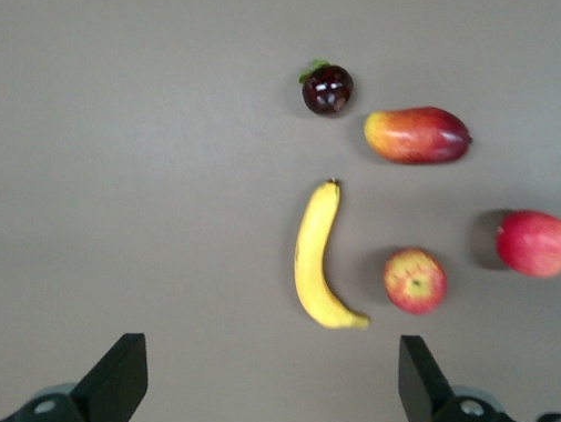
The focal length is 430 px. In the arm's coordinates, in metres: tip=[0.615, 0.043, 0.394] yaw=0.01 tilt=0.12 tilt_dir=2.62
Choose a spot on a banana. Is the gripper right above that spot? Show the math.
Banana: pixel (318, 258)
Where the gripper would land: (322, 235)
Gap right in the picture ≈ -0.004 m
Gap up in the picture ≈ -0.027 m
Picture right, in the arm's axes = (cos(yaw), sin(yaw)) = (cos(0.01), sin(0.01)) = (1.000, 0.010)
Picture up, in the arm's axes = (-sin(yaw), cos(yaw)) = (-0.010, 1.000)
Move = gap right × picture right + gap up × picture up = -0.004 × (1.000, 0.010) + (-0.027) × (-0.010, 1.000) = (-0.004, -0.027) m
New position = tip + move = (0.615, 0.043) + (-0.004, -0.027) = (0.611, 0.016) m
Length of the move = √((-0.004)² + (-0.027)²) = 0.027 m
Lined up (within 0.02 m)? 0.027 ≥ 0.02, so no
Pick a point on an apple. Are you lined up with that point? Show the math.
Apple: pixel (415, 279)
Where the gripper would land: (322, 235)
Gap right in the picture ≈ 0.107 m
Gap up in the picture ≈ -0.046 m
Picture right, in the arm's axes = (cos(yaw), sin(yaw)) = (cos(0.01), sin(0.01)) = (1.000, 0.010)
Picture up, in the arm's axes = (-sin(yaw), cos(yaw)) = (-0.010, 1.000)
Move = gap right × picture right + gap up × picture up = 0.107 × (1.000, 0.010) + (-0.046) × (-0.010, 1.000) = (0.107, -0.045) m
New position = tip + move = (0.615, 0.043) + (0.107, -0.045) = (0.722, -0.002) m
Length of the move = √(0.107² + (-0.045)²) = 0.116 m
Lined up (within 0.02 m)? 0.116 ≥ 0.02, so no
